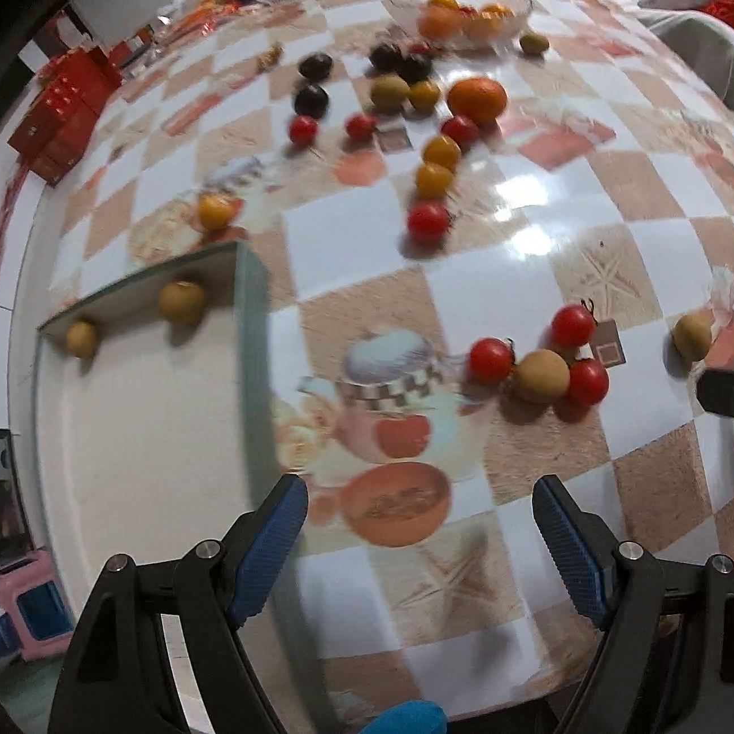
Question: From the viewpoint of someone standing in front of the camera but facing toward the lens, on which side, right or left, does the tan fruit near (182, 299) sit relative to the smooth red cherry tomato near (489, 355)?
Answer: Right

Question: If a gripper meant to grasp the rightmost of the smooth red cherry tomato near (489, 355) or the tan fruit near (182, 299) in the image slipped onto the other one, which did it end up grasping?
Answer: The tan fruit

